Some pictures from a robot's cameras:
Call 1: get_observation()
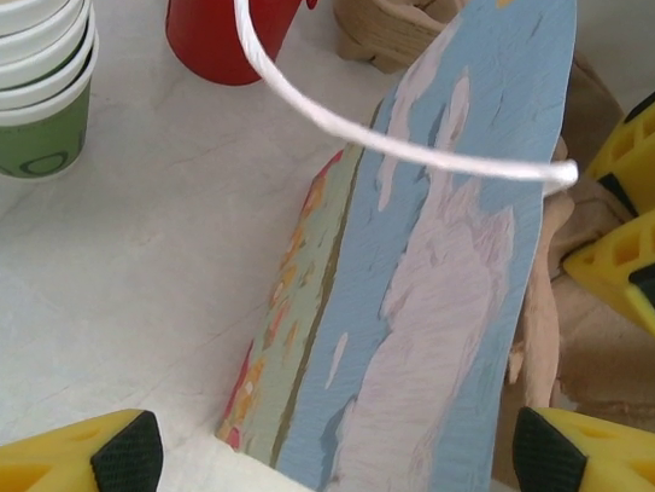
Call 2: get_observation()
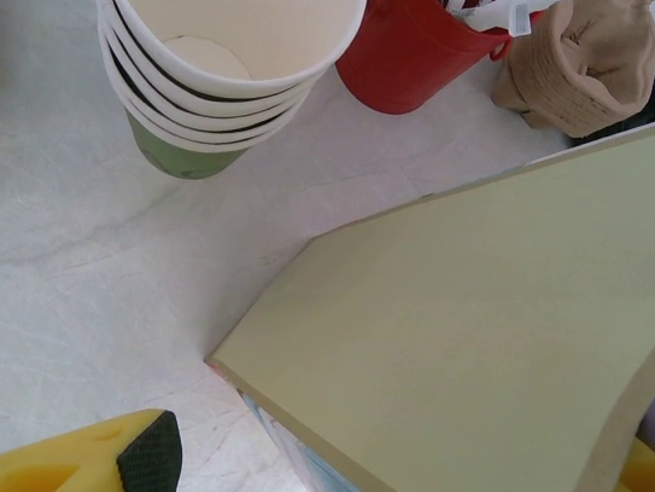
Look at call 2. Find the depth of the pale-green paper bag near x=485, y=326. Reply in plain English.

The camera is 109 millimeters from the pale-green paper bag near x=485, y=326.

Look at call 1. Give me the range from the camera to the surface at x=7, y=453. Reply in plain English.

Somewhere near 71 millimeters.

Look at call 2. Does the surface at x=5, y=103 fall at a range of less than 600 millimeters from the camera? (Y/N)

Y.

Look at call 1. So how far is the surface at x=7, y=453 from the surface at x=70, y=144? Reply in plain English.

Roughly 252 millimeters in a straight line.

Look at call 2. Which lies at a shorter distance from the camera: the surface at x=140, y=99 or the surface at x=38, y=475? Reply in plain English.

The surface at x=38, y=475, it seems.

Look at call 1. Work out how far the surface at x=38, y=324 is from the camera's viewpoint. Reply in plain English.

287 millimeters, roughly.

